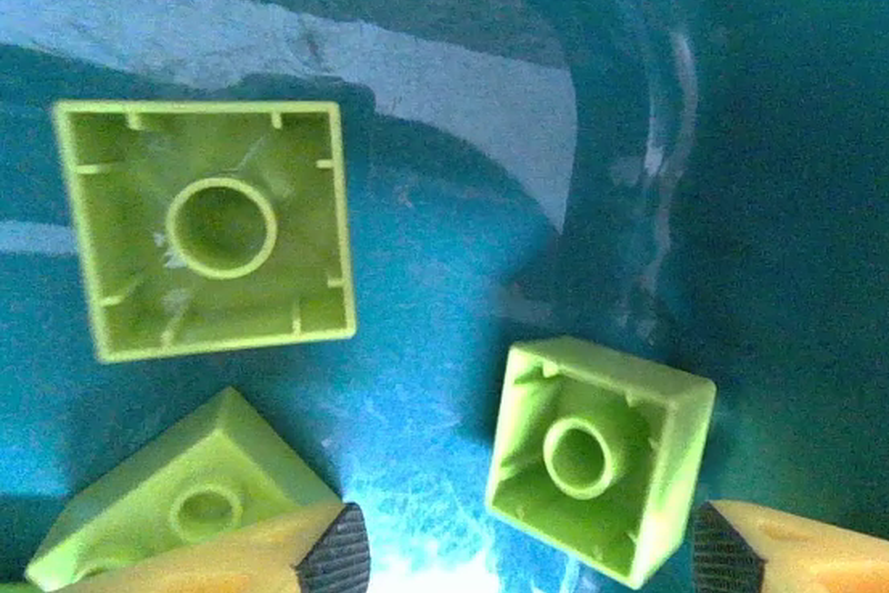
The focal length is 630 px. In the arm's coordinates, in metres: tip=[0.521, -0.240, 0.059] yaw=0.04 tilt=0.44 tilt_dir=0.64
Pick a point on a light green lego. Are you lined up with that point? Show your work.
Light green lego: pixel (598, 457)
Spot straight below the gripper: (487, 469)
Error right in the image ≈ 0.018 m
Error up in the image ≈ 0.002 m
Image right, in the arm's axes = (cos(yaw), sin(yaw)) = (cos(0.04), sin(0.04)) = (0.999, 0.040)
Image up, in the arm's axes = (-sin(yaw), cos(yaw)) = (-0.040, 0.999)
Move = error right × image right + error up × image up = 0.018 × (0.999, 0.040) + 0.002 × (-0.040, 0.999) = (0.018, 0.003) m
Goal = tip + move = (0.521, -0.240) + (0.018, 0.003) = (0.539, -0.237) m
Distance to move = √(0.018² + 0.003²) = 0.018 m
Lined up (within 0.02 m)? 0.018 < 0.02, so yes
